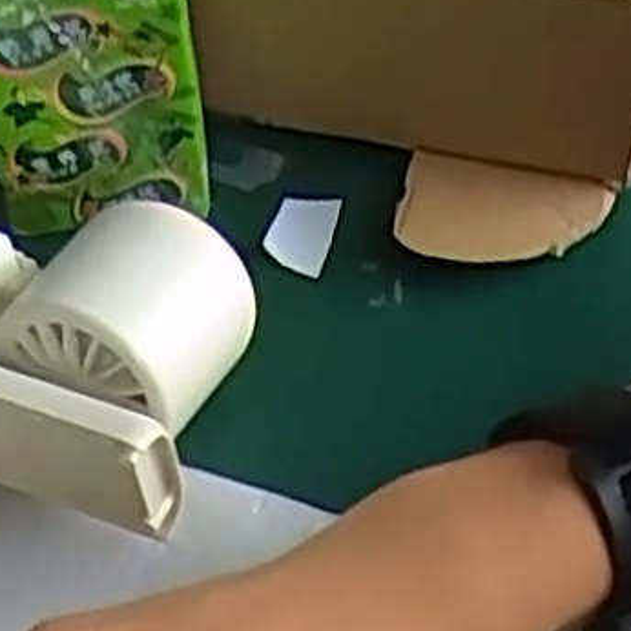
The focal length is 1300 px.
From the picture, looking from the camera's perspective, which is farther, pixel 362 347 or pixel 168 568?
pixel 362 347

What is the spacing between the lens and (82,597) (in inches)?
12.99

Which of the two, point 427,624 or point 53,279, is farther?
point 53,279

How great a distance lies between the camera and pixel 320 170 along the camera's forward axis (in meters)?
0.436

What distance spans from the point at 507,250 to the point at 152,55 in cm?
12.2

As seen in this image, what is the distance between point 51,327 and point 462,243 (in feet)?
0.455

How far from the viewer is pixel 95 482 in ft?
1.112

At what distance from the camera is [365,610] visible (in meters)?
0.254

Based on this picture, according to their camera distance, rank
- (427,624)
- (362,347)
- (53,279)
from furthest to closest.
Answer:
(362,347) > (53,279) > (427,624)

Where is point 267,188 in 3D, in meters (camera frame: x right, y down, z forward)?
(-0.016, -0.042, 0.436)

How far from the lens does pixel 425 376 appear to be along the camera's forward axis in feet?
1.297

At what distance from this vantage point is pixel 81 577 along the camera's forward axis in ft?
1.087

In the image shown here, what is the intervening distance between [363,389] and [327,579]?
13.7cm

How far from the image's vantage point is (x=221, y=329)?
0.363 metres

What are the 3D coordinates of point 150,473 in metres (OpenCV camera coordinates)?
(-0.040, 0.038, 0.313)

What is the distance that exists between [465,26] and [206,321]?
123 millimetres

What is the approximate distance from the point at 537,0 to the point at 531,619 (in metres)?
0.197

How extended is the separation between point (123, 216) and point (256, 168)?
0.310 ft

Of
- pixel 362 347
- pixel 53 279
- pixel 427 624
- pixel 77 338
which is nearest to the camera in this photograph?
pixel 427 624

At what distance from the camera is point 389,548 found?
26.8cm

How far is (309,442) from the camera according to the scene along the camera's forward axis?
386 millimetres

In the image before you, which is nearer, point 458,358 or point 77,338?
point 77,338

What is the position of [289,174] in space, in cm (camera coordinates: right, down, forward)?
(-0.9, -4.7, 43.7)
